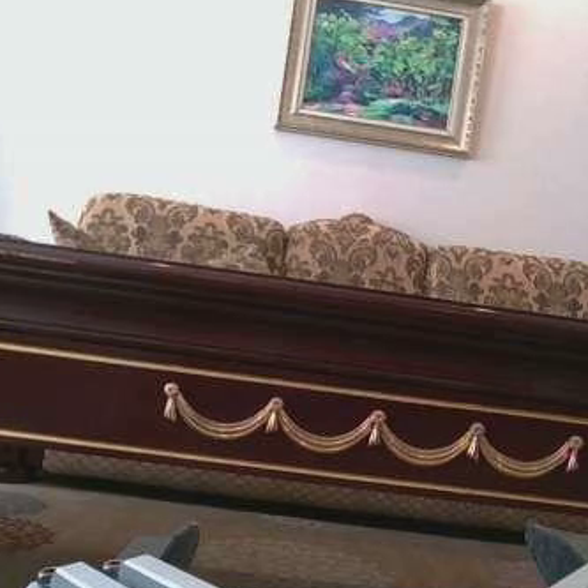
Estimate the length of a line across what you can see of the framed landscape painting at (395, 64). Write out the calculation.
Actual size: about 78.4 cm
Edges: (289, 48), (481, 77)
Size in the image = sqrt((481 - 289)^2 + (77 - 48)^2) = 194 px
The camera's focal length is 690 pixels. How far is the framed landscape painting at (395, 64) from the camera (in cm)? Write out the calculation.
Depth = focal length * actual size / size in the image = 690 * 78.4 / 194 = 278.8 cm
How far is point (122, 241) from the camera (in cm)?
241.6
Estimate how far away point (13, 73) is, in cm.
272.5
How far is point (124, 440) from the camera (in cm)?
73.2
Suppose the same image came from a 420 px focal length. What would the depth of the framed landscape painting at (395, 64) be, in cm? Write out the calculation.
Depth = focal length * actual size / size in the image = 420 * 78.4 / 194 = 169.7 cm
